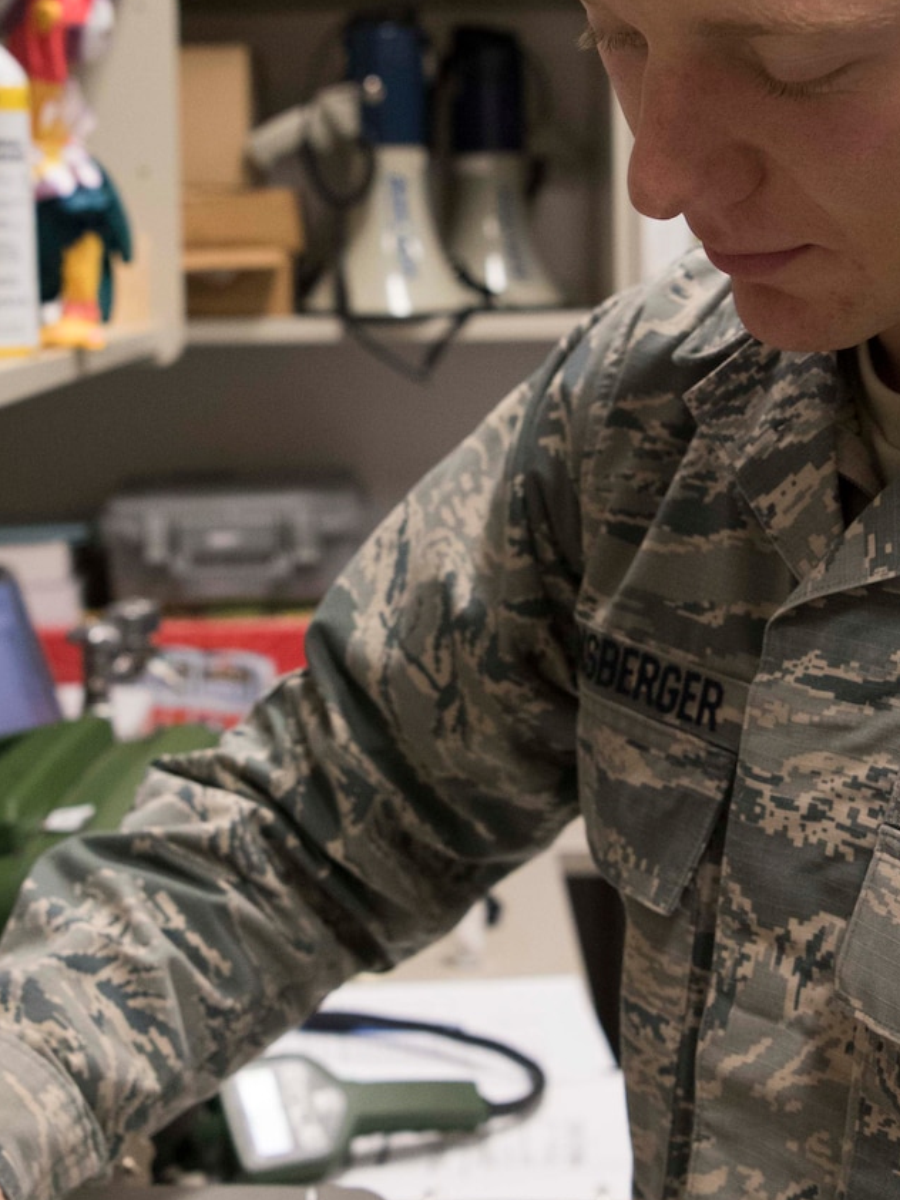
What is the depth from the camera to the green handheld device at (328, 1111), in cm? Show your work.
Edges: (221, 1113), (491, 1113)
Real span across the line of sight ≈ 17.5 cm
Apparent span = 491 − 221 = 270 px
Focal length ≈ 2040 px
Depth = focal length × real span ÷ apparent span = 2040 × 17.5 ÷ 270 = 132.2 cm
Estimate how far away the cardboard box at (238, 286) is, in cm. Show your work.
Edges: (184, 282), (294, 279)
Real span across the line of sight ≈ 14.3 cm
Apparent span = √((294 − 184)² + (282 − 279)²) = 110 px
Depth = focal length × real span ÷ apparent span = 2040 × 14.3 ÷ 110 = 265.2 cm
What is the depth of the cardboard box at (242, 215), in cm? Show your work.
Edges: (182, 219), (301, 219)
Real span across the line of sight ≈ 15.0 cm
Apparent span = 301 − 182 = 119 px
Depth = focal length × real span ÷ apparent span = 2040 × 15.0 ÷ 119 = 257.1 cm
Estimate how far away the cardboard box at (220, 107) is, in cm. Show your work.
Edges: (215, 44), (215, 188)
Real span across the line of sight ≈ 18.7 cm
Apparent span = 188 − 44 = 144 px
Depth = focal length × real span ÷ apparent span = 2040 × 18.7 ÷ 144 = 264.9 cm
